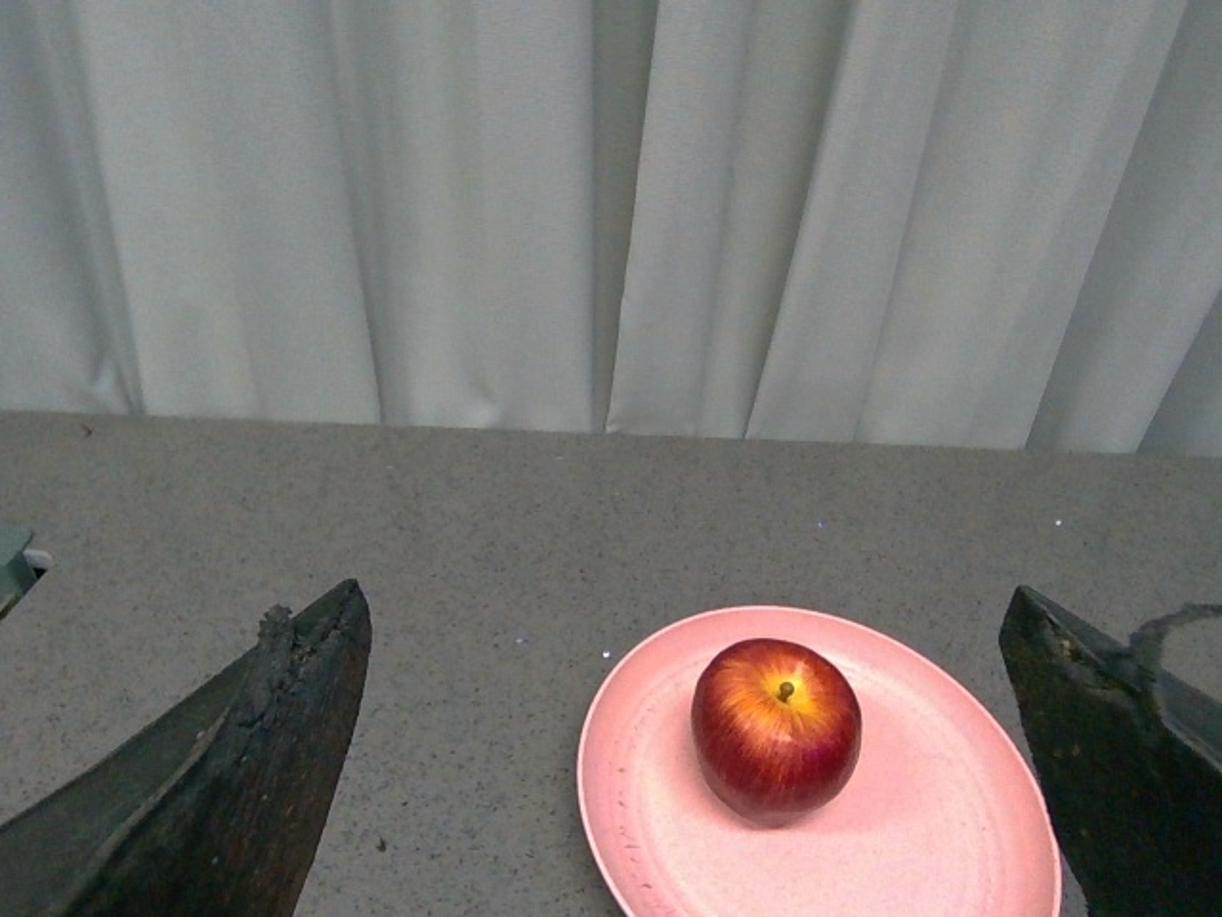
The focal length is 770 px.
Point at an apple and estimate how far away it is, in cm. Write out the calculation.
Pixel: (774, 707)
Edge pixels: (776, 639), (776, 826)
Span in the image = 826 − 639 = 187 px
Physical span ≈ 8.5 cm
Distance = focal length × physical span ÷ span in the image = 770 × 8.5 ÷ 187 = 35.0 cm
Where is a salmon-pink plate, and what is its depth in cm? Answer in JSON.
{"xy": [936, 830], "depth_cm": 37.0}
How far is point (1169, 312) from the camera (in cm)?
64.0
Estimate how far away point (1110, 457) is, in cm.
70.9
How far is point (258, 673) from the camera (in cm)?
7.7
